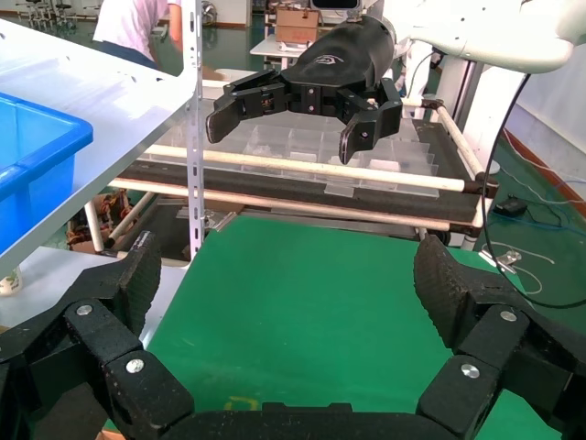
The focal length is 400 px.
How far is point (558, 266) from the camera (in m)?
2.017
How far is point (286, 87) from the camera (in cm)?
33.5
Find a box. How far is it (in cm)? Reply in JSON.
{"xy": [295, 20], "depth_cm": 318.9}
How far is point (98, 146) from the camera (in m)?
0.428
